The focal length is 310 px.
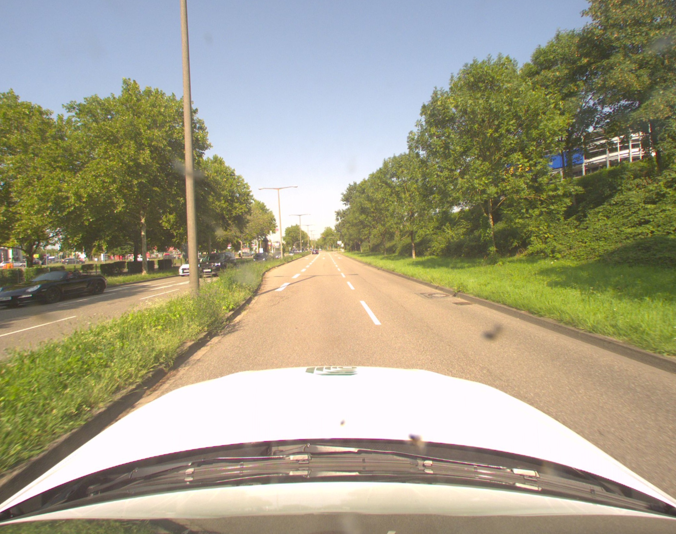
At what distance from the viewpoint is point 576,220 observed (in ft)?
58.3

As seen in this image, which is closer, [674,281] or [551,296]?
[551,296]

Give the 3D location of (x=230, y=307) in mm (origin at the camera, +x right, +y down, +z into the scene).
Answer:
(-2505, 918, 7243)

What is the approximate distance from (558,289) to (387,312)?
4060 millimetres

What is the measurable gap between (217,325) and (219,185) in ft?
84.0

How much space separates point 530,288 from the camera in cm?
809

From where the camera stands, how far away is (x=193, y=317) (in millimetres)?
5522

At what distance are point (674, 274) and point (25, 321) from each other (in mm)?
17038

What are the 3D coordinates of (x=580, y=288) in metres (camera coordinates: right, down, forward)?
(6.05, 0.53, 8.14)

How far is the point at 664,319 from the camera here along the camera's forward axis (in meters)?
5.23

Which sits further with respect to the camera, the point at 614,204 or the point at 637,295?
the point at 614,204

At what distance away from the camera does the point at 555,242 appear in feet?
51.3

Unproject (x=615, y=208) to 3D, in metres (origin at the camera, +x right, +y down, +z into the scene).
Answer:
(13.53, -2.86, 15.71)

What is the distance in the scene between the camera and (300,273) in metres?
21.9

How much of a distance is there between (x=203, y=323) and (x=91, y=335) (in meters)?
1.60

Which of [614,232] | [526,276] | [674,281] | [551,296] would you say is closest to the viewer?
[551,296]

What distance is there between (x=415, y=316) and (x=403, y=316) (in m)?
0.29

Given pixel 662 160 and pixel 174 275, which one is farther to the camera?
pixel 174 275

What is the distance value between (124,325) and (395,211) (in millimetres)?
26009

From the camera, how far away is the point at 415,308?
8.07 meters

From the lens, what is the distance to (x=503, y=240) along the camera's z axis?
20.0 meters

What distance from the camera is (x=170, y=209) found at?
2927 cm

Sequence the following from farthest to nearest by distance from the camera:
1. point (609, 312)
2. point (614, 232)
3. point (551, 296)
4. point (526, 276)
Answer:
1. point (614, 232)
2. point (526, 276)
3. point (551, 296)
4. point (609, 312)
